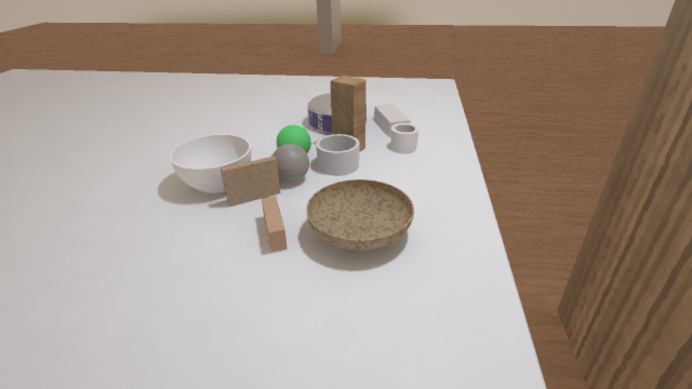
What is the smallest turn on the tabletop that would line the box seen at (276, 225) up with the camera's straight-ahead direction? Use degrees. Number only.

15

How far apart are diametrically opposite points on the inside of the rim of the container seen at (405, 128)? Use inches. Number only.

1

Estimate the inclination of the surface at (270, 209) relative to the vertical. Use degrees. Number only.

89

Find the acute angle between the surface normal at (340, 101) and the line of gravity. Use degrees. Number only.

90

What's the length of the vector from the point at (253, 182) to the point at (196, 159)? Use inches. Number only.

4

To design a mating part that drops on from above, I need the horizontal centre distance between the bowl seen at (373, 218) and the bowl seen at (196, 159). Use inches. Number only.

7

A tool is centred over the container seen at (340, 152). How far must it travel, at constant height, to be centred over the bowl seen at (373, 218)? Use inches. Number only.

5

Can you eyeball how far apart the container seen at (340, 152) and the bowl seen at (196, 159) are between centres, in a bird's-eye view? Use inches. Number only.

6

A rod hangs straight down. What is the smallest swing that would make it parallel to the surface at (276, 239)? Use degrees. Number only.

1

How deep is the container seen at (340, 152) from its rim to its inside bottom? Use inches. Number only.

1

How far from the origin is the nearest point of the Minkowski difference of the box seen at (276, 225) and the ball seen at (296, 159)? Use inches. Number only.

2

